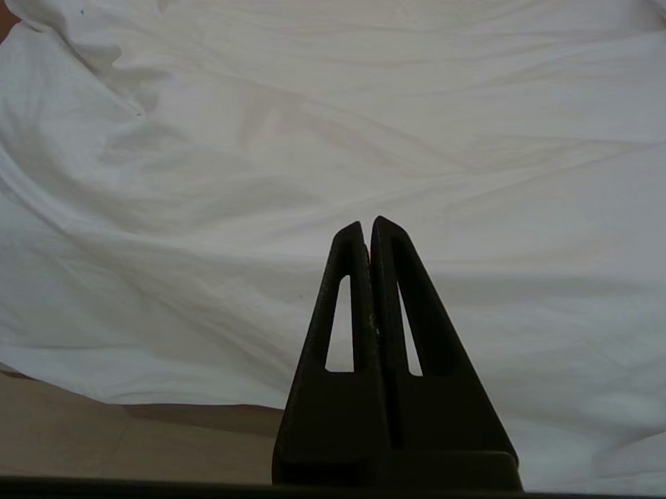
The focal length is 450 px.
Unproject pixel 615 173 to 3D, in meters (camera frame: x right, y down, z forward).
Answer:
(0.220, -0.059, 0.352)

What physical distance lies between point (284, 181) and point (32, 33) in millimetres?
332

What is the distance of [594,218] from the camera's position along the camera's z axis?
12.92 inches

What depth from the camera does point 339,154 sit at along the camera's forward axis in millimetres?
396

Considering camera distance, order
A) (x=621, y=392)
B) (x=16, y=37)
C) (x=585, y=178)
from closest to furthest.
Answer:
1. (x=621, y=392)
2. (x=585, y=178)
3. (x=16, y=37)

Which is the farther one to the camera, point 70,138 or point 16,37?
point 16,37

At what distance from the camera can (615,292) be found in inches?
11.75

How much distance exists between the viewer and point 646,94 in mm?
447

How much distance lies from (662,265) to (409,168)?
19.7 centimetres

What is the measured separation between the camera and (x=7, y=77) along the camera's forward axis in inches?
17.90

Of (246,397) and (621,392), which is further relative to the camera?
(246,397)

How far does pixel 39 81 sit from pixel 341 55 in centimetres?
30.9

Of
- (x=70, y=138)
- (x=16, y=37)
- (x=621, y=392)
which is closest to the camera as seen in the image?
(x=621, y=392)

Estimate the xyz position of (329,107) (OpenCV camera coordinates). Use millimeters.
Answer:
(-3, -142, 453)

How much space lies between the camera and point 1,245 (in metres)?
0.495

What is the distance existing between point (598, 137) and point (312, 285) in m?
0.301

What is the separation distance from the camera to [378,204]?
1.189 feet

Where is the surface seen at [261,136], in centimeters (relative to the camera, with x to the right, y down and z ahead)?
(-6.1, -9.6, 38.7)

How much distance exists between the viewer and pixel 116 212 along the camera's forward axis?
38.6 cm

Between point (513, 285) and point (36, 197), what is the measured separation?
0.436 metres

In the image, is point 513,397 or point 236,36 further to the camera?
point 236,36

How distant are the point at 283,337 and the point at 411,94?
28.9cm

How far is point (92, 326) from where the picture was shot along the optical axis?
1.756 feet
